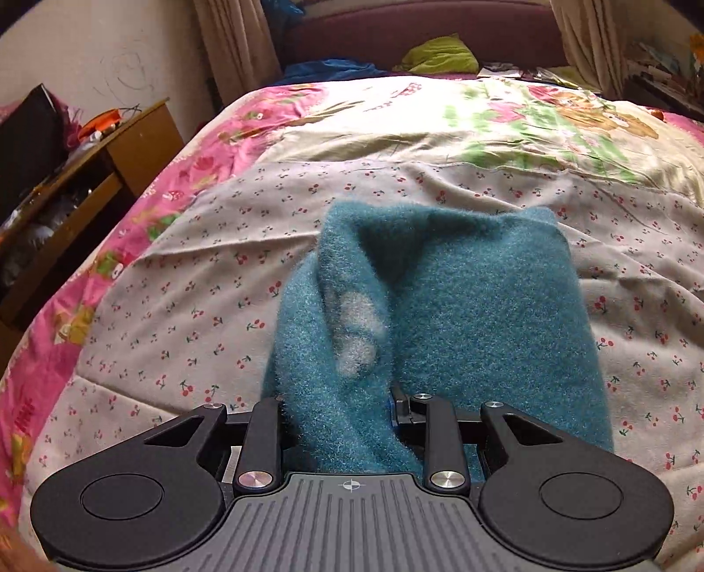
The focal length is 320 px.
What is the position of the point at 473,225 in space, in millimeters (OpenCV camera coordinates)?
(75, -49, 191)

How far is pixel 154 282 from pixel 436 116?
1.942 feet

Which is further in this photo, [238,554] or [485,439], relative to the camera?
[485,439]

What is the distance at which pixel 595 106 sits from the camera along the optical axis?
1.774ft

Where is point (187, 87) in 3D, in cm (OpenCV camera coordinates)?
(-105.7, -138.5, 156.8)

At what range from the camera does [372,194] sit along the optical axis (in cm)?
37.5

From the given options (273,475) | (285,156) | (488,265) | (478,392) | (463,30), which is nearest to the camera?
(273,475)

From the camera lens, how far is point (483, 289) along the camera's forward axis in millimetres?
167

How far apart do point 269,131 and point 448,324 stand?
68.1 cm

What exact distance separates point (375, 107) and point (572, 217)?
535mm

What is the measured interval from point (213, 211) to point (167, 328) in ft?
0.581

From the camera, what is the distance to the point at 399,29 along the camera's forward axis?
134.3cm

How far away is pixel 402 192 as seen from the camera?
0.382 meters

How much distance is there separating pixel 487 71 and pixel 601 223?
143.2cm

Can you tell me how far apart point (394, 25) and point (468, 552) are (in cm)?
206.3

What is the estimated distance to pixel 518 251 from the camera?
0.175 metres

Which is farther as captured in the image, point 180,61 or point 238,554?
point 180,61

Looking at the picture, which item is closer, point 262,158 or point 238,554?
point 238,554

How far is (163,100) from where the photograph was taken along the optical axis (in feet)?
3.198

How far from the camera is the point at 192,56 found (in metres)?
1.501

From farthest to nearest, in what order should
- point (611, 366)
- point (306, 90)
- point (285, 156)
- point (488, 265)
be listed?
point (306, 90) > point (285, 156) > point (611, 366) > point (488, 265)

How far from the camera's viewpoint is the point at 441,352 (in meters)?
0.156

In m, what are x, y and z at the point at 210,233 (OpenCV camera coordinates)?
(-0.182, -0.090, 0.387)
